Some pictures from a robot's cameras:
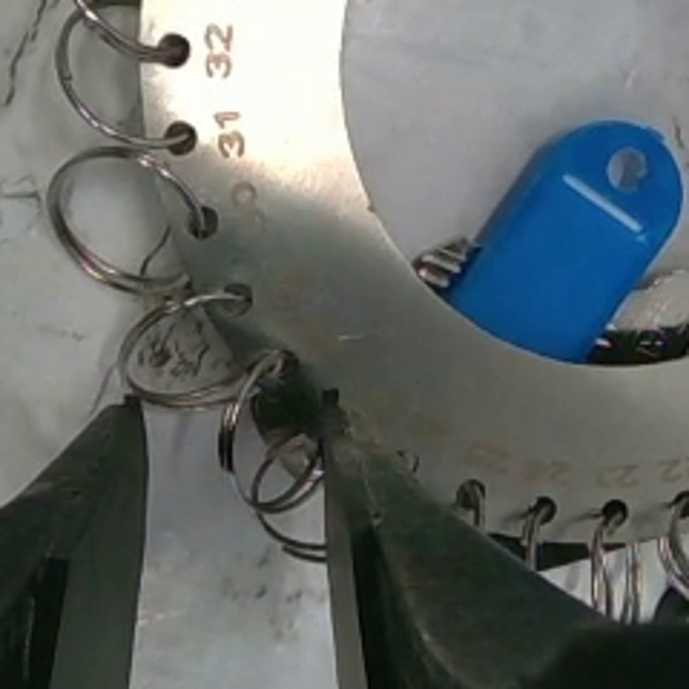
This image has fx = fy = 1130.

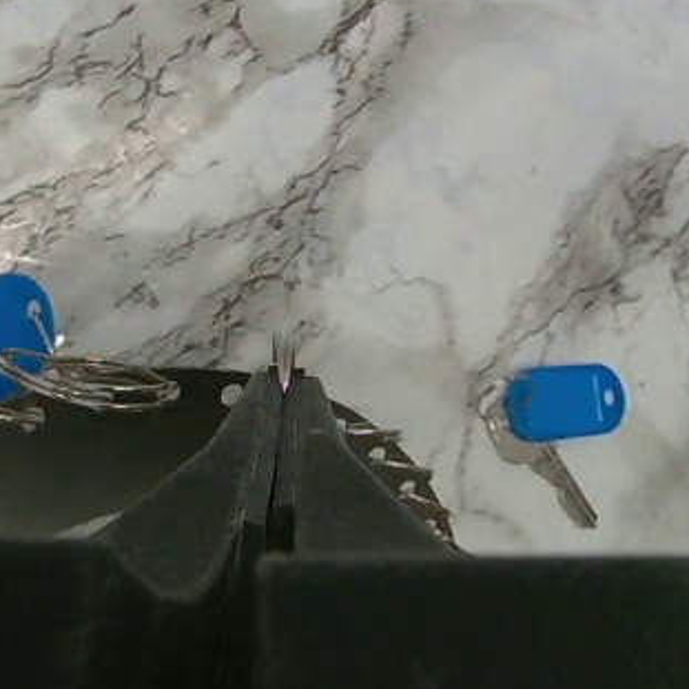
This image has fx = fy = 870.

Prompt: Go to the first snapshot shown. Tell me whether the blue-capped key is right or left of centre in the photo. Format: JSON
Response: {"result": "right"}

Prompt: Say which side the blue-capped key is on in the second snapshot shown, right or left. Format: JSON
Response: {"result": "right"}

